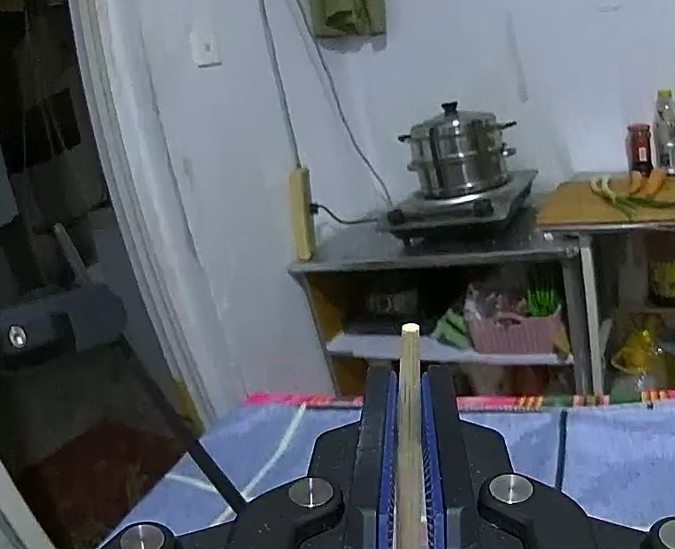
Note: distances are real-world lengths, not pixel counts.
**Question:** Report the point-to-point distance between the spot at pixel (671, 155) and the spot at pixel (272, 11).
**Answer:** Roughly 1.15 m in a straight line.

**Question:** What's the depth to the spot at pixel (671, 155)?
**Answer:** Depth: 1.20 m.

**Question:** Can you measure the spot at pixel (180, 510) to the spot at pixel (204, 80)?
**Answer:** My estimate is 0.99 m.

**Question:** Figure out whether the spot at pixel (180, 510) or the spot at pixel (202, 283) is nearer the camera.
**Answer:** The spot at pixel (180, 510) is the nearer one.

